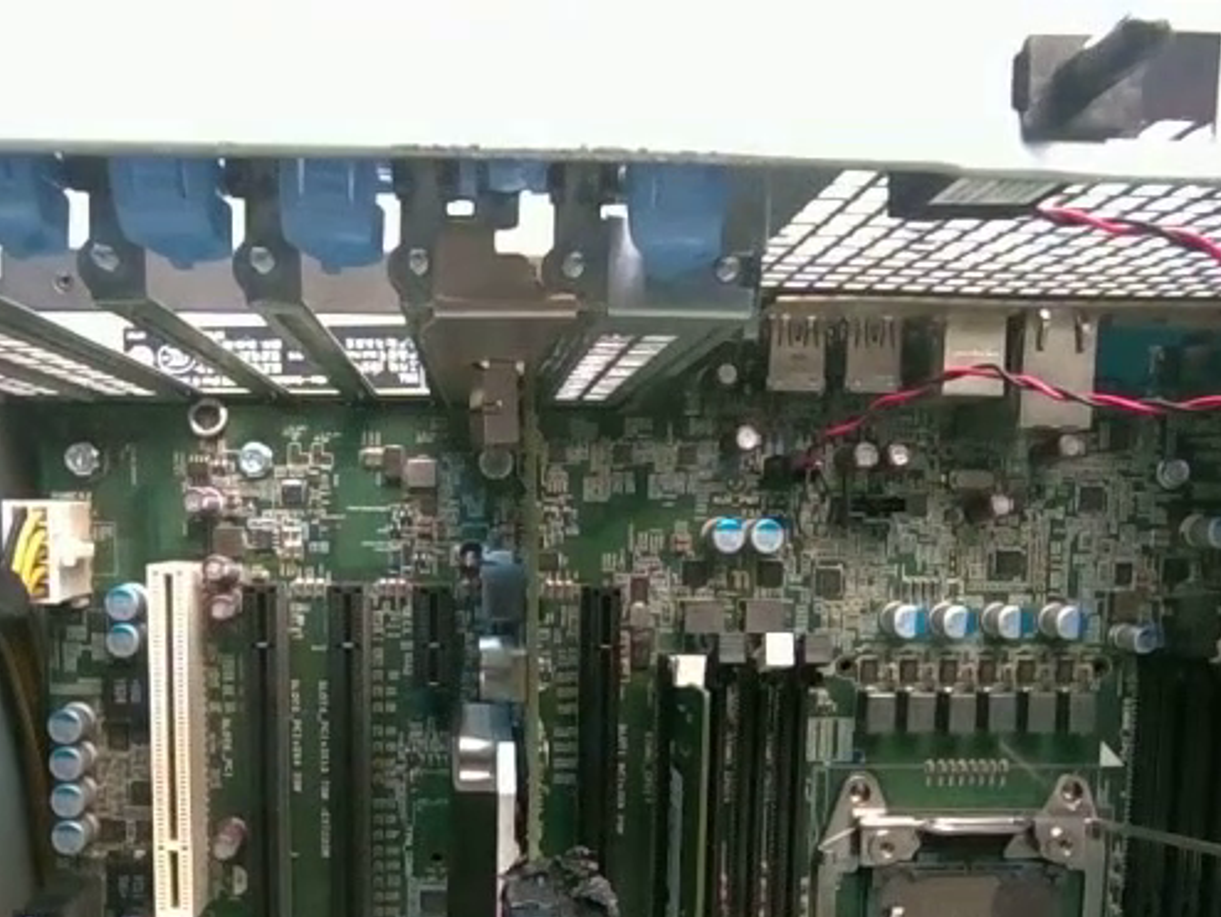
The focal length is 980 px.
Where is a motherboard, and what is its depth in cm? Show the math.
Pixel: (787, 673)
Edges: (54, 668), (1138, 706)
Span in the image = √((1138 - 54)² + (706 - 668)²) = 1085 px
Actual span ≈ 27.5 cm
Depth = focal length · actual span / span in the image = 980 · 27.5 / 1085 = 24.8 cm
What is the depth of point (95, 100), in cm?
8.6
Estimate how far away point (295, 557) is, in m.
0.238
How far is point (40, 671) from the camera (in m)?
0.235
